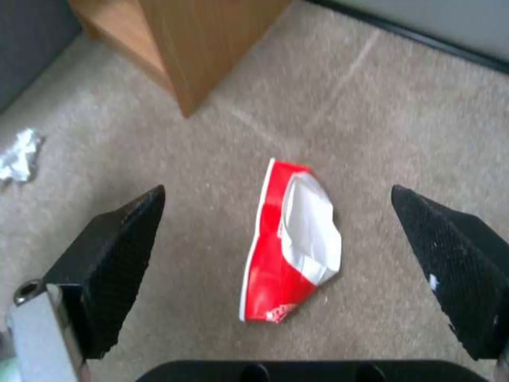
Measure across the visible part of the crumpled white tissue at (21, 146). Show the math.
Real size ≈ 11.1 cm
Edges: (14, 182), (25, 128)
Apparent size = √((25 - 14)² + (182 - 128)²) = 55 px
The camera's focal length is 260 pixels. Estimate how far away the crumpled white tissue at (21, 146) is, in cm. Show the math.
Distance from the camera = focal length · real size / apparent size = 260 · 11.1 / 55 = 52.5 cm
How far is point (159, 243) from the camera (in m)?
0.365
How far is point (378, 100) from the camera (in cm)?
39.6
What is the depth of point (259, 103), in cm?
43.9
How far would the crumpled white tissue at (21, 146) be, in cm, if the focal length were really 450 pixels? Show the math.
Distance from the camera = focal length · real size / apparent size = 450 · 11.1 / 55 = 90.8 cm
